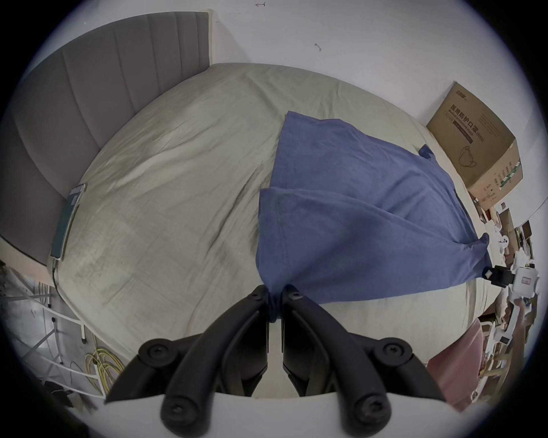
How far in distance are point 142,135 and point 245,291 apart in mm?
379

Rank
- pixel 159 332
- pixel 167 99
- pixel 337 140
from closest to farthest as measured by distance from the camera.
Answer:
pixel 159 332 < pixel 337 140 < pixel 167 99

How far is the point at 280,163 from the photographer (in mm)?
240

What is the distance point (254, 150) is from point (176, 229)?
16.9 centimetres

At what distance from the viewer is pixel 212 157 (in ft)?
0.76

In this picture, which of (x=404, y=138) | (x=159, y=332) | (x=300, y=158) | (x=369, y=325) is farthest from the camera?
(x=404, y=138)

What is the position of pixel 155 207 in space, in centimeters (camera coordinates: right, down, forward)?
(-16.1, -1.7, 18.2)

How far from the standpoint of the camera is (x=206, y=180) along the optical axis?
0.691ft

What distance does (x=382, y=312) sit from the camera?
0.16m

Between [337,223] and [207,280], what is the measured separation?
15.7 cm

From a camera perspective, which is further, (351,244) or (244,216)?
(244,216)

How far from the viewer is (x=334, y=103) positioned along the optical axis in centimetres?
40.4

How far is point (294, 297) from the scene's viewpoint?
8.6cm

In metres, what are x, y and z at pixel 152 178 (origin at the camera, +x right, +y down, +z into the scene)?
(-0.189, -0.064, 0.201)

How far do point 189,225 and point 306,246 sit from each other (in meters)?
0.14

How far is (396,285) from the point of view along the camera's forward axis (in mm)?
166

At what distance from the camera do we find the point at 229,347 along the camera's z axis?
0.160 ft

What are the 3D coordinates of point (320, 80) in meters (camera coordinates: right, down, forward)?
(0.211, -0.631, 0.539)

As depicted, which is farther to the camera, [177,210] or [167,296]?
[177,210]

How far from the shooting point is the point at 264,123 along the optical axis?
0.948 feet

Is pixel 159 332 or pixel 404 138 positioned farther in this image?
pixel 404 138

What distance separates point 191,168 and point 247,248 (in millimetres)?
149

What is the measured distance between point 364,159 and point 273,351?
1.096 ft
